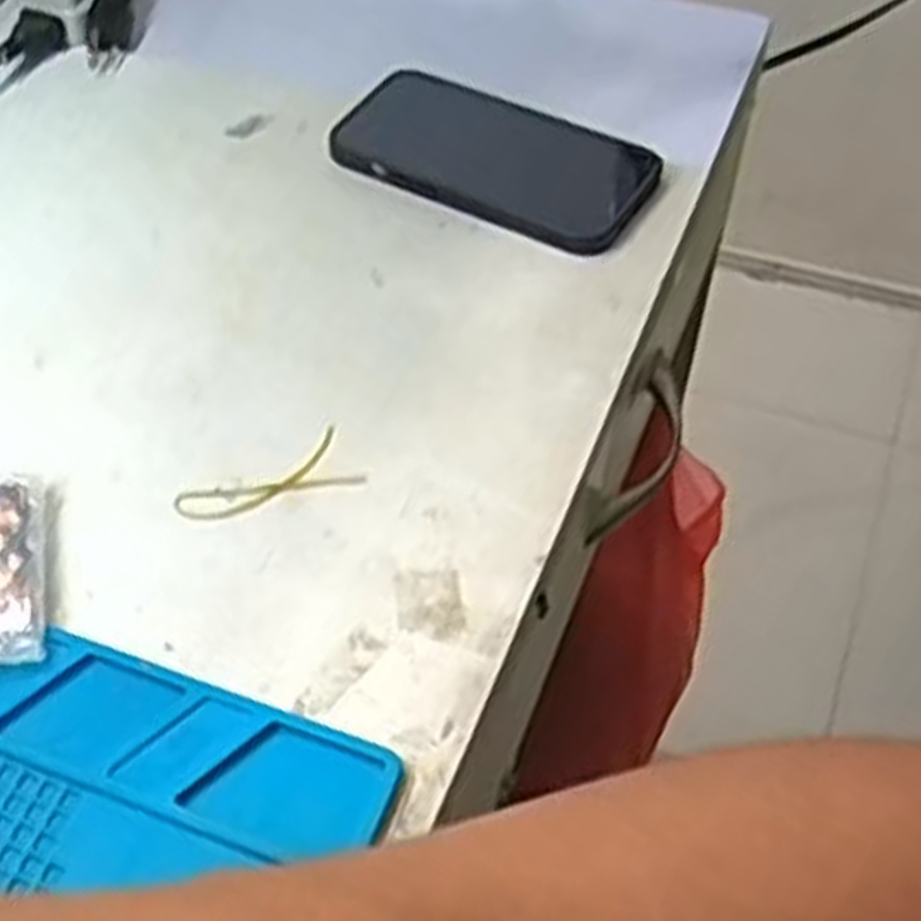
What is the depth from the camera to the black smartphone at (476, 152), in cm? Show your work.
Edge pixels: (352, 109), (639, 212)
True size across the view ≈ 14.8 cm
Size in the image = sqrt((639 - 352)^2 + (212 - 109)^2) = 305 px
Focal length ≈ 1340 px
Distance from the camera = focal length * true size / size in the image = 1340 * 14.8 / 305 = 65.0 cm
